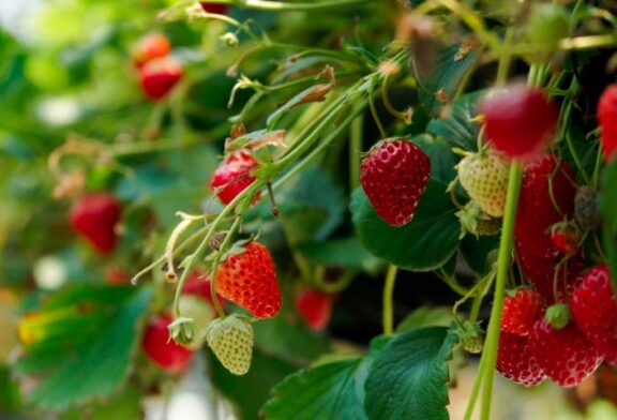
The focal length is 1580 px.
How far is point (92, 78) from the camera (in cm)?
117.2
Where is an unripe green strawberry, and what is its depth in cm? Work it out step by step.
Position in the image: (485, 180)
Opposite edges: (476, 153), (498, 216)
Span in pixels = √((498 − 476)² + (216 − 153)²) = 67 px
Actual span ≈ 2.4 cm
Depth = focal length × actual span / span in pixels = 1580 × 2.4 / 67 = 56.6 cm
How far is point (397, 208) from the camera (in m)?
0.604
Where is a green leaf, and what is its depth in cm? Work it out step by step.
Position in the image: (80, 346)
Opposite edges: (26, 400), (141, 288)
Span in pixels = √((141 − 26)² + (400 − 288)²) = 161 px
Actual span ≈ 8.9 cm
Depth = focal length × actual span / span in pixels = 1580 × 8.9 / 161 = 87.3 cm
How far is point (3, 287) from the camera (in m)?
1.166
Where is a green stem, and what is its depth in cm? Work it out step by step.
Position in the image: (389, 300)
Opposite edges: (387, 334), (391, 264)
Span in pixels = √((391 − 387)² + (334 − 264)²) = 70 px
Actual span ≈ 3.2 cm
Depth = focal length × actual span / span in pixels = 1580 × 3.2 / 70 = 72.2 cm
